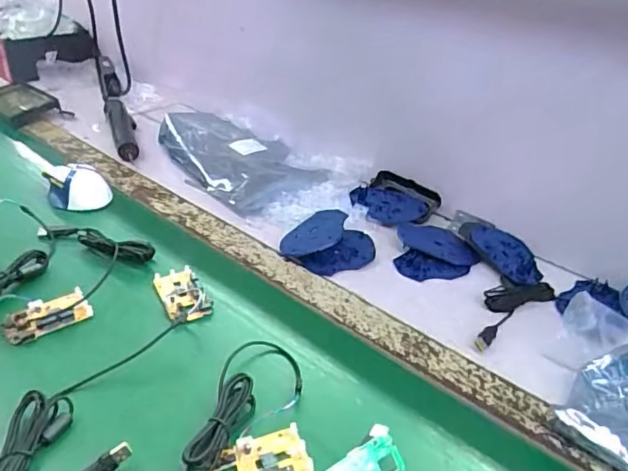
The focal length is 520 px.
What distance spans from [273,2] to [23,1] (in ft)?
2.326

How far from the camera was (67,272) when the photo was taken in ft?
2.077

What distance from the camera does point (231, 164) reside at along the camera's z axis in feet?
2.736

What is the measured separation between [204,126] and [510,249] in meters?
0.552

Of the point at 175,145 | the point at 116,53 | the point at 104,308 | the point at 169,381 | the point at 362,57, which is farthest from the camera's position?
the point at 116,53

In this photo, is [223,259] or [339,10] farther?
[339,10]

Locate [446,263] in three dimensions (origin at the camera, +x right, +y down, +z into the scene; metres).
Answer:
(0.173, 0.037, 0.676)

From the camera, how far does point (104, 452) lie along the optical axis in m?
0.407

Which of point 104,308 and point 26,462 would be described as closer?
point 26,462

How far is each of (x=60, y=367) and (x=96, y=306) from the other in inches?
3.65

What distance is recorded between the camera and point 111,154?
875 mm

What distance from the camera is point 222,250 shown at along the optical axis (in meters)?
0.669

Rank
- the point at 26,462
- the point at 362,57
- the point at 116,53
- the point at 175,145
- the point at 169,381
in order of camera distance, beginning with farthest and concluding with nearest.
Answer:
the point at 116,53 > the point at 362,57 > the point at 175,145 > the point at 169,381 > the point at 26,462

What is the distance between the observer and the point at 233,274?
630mm

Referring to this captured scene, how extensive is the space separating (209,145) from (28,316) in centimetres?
43.4

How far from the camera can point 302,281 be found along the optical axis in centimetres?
62.2

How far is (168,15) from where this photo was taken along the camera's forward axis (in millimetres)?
1110

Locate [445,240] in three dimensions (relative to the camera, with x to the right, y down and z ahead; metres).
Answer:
(0.180, 0.006, 0.712)

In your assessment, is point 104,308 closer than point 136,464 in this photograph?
No

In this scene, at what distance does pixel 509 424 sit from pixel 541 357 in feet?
0.350

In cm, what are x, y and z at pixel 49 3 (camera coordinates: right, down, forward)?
(-63.8, -55.9, 125.0)

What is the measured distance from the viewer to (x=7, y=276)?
1.895ft

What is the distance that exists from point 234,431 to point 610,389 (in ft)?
1.173
